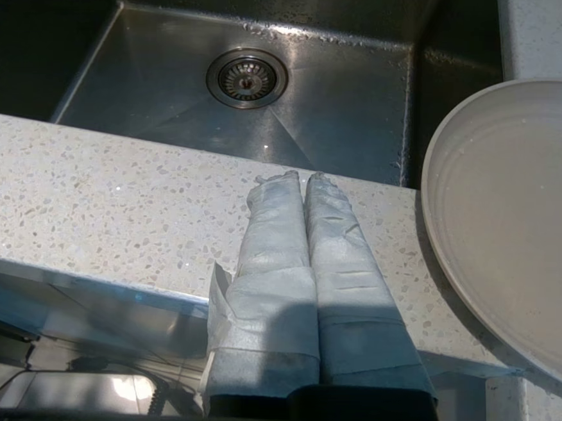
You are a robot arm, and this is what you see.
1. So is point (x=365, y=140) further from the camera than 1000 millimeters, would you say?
no
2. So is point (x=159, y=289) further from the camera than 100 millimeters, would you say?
yes
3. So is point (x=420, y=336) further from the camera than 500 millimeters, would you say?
no
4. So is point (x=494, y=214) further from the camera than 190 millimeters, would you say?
yes
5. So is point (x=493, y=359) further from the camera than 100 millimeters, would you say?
yes
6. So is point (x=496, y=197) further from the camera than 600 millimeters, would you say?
no
